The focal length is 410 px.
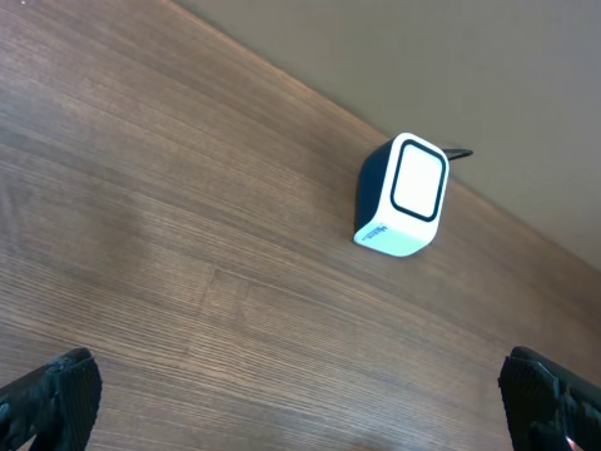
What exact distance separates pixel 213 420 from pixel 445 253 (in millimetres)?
375

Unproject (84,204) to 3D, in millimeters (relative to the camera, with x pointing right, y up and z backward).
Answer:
(-185, 18, -347)

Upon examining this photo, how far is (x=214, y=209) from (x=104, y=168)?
10.6 cm

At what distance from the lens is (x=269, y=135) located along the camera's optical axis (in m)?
0.476

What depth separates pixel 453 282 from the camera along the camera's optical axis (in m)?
0.551

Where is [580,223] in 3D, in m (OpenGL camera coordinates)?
(0.467, 0.003, -0.670)

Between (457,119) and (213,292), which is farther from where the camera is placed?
(457,119)

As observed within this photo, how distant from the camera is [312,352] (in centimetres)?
40.7

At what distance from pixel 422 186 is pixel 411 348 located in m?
0.190

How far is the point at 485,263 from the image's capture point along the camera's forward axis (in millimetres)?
602

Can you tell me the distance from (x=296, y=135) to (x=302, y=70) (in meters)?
0.097

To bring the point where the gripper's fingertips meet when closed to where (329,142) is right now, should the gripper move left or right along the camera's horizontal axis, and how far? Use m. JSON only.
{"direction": "right", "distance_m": 0.038}

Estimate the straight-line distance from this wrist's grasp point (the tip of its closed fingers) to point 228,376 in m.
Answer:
0.288

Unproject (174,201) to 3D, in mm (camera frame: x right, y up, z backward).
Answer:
(-120, 23, -389)

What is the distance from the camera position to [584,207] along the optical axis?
2.086ft

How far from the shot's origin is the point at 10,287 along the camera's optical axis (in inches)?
11.81

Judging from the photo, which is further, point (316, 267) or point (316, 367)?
point (316, 267)

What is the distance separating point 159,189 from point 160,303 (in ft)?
0.355

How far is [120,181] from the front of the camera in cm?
37.0

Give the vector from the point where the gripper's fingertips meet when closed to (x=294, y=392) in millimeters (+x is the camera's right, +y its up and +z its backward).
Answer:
(-5, -124, -288)

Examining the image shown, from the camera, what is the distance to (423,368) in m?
0.474

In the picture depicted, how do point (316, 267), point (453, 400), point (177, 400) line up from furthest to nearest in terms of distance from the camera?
point (453, 400), point (316, 267), point (177, 400)

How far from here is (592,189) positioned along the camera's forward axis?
60.1cm

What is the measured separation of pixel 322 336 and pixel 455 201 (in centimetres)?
32.7

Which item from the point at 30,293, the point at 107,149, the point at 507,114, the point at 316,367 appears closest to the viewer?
the point at 30,293

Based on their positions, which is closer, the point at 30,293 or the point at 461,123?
the point at 30,293

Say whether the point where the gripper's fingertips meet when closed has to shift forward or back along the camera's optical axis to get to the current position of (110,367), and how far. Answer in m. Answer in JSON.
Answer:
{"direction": "forward", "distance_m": 0.220}
